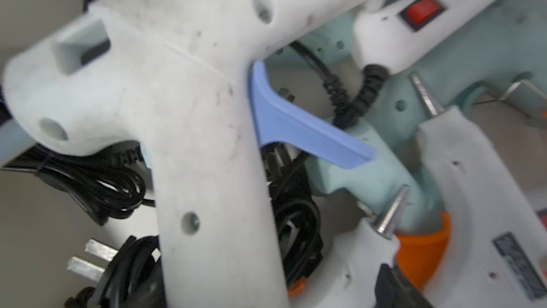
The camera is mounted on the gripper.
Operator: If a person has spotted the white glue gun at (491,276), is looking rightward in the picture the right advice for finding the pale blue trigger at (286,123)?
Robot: no
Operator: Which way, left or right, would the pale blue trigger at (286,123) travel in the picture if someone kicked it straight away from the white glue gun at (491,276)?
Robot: left
